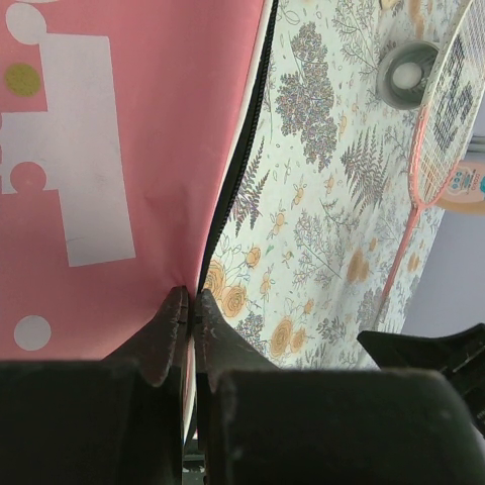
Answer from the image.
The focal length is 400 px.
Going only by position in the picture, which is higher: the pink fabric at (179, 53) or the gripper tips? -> the pink fabric at (179, 53)
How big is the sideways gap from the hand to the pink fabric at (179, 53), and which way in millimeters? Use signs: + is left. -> +5
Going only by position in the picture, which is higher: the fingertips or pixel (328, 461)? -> the fingertips
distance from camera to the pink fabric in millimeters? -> 146
